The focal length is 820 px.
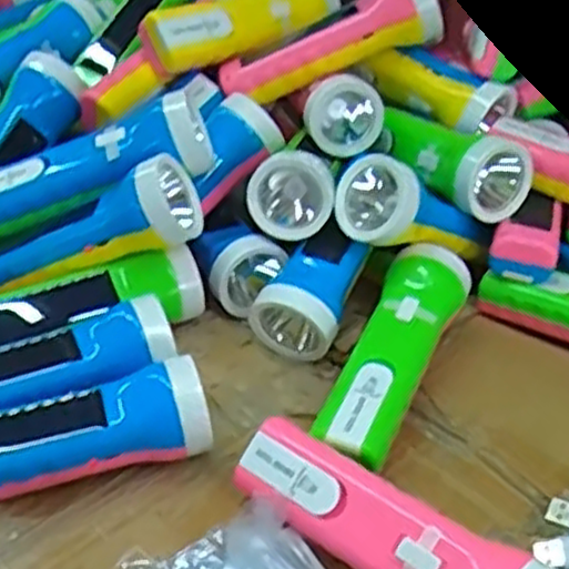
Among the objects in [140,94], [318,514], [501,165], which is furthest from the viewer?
[140,94]

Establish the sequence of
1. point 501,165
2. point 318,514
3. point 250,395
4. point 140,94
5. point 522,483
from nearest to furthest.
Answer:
point 318,514
point 522,483
point 250,395
point 501,165
point 140,94

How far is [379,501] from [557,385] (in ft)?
0.623

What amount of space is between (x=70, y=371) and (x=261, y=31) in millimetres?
307

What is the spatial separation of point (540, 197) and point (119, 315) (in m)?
0.293

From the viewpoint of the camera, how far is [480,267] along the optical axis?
55.5 centimetres

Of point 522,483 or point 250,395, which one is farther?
point 250,395

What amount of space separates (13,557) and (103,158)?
248 mm

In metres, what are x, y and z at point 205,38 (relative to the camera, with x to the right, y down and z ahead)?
(-0.056, -0.176, 0.597)

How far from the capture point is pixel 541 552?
362 mm

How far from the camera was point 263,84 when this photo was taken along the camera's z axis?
0.601 meters

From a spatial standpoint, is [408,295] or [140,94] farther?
[140,94]

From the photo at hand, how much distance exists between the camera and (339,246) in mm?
530

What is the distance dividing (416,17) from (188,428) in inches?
13.23

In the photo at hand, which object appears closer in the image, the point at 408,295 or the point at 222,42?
the point at 408,295

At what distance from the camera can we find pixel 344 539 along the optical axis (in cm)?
37.0

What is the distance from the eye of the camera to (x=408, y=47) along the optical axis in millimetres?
610

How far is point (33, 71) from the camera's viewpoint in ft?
1.987

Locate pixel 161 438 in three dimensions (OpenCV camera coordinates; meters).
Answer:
(-0.063, 0.078, 0.418)

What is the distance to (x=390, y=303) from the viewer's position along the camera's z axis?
495 mm

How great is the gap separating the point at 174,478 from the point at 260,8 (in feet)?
1.181

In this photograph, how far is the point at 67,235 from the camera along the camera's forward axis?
507 millimetres

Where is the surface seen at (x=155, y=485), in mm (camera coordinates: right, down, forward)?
(-68, 106, 434)
